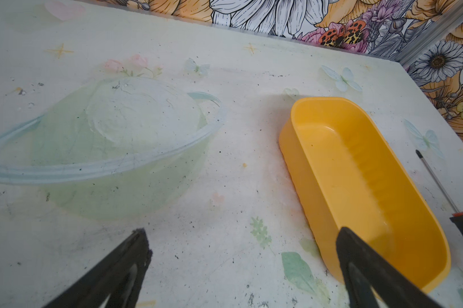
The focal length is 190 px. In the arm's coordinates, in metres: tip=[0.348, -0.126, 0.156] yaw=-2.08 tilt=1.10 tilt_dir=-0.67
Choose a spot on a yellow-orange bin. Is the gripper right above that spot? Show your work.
Yellow-orange bin: pixel (356, 188)
Where the gripper would land: (202, 261)
Error right in the image ≈ 0.242 m
Error up in the image ≈ 0.097 m
Image right, in the arm's axes = (cos(yaw), sin(yaw)) = (cos(-2.08), sin(-2.08)) = (-0.487, -0.873)
Image up, in the arm's axes = (-sin(yaw), cos(yaw)) = (0.873, -0.487)
Move = error right × image right + error up × image up = 0.242 × (-0.487, -0.873) + 0.097 × (0.873, -0.487) = (-0.033, -0.259) m
Goal = tip + move = (0.348, -0.126) + (-0.033, -0.259) = (0.315, -0.385) m
Distance to move = √((-0.033)² + (-0.259)²) = 0.261 m
Lined up (within 0.02 m)? 0.261 ≥ 0.02, so no
